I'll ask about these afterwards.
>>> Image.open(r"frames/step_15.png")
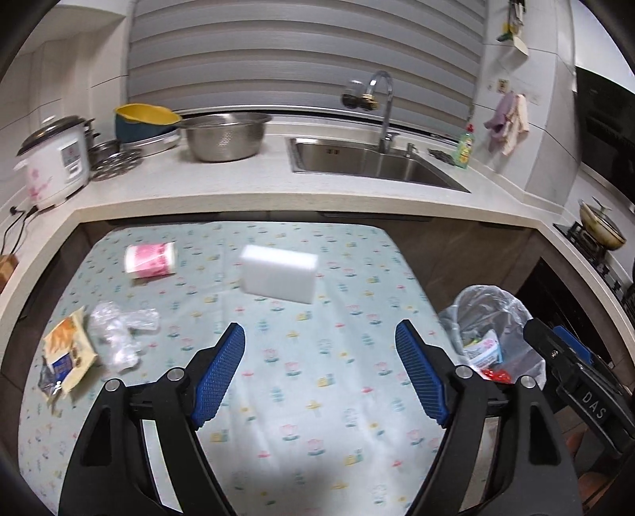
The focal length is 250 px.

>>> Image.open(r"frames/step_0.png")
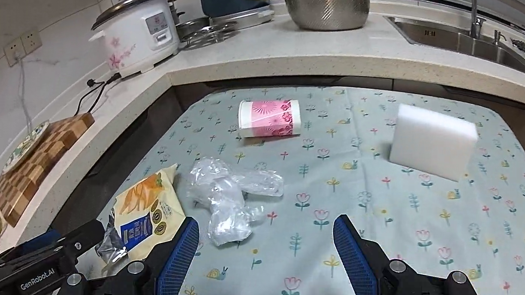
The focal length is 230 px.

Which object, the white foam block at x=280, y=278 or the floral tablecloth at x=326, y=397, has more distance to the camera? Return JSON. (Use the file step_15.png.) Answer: {"estimate": "white foam block"}
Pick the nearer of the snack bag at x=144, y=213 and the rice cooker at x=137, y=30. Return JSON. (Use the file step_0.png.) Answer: {"estimate": "snack bag"}
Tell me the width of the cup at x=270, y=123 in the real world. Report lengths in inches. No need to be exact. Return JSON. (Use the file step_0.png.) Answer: {"estimate_in": 2}
